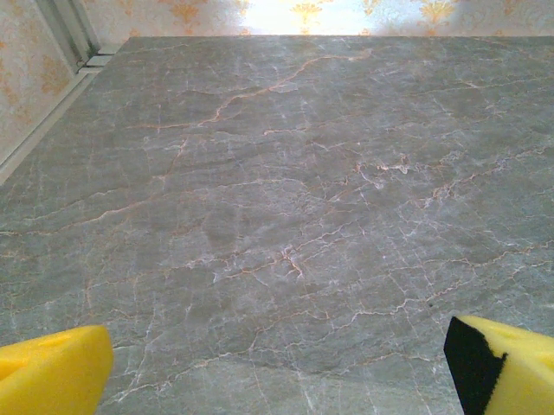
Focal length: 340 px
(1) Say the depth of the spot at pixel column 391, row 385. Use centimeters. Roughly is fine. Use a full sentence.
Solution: The depth of the spot at pixel column 391, row 385 is 15 cm.
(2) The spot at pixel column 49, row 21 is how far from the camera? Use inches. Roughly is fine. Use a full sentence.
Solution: The spot at pixel column 49, row 21 lies at roughly 16 in from the camera.
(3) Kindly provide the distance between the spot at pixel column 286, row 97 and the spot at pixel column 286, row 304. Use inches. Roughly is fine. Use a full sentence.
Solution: The straight-line distance between the spot at pixel column 286, row 97 and the spot at pixel column 286, row 304 is 8 in.
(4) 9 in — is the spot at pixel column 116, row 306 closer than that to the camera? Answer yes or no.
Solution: Yes
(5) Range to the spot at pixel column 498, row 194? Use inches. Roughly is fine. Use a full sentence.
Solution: In this image, the depth of the spot at pixel column 498, row 194 is roughly 9 in.
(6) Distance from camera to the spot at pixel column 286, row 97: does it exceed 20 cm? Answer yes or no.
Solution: Yes
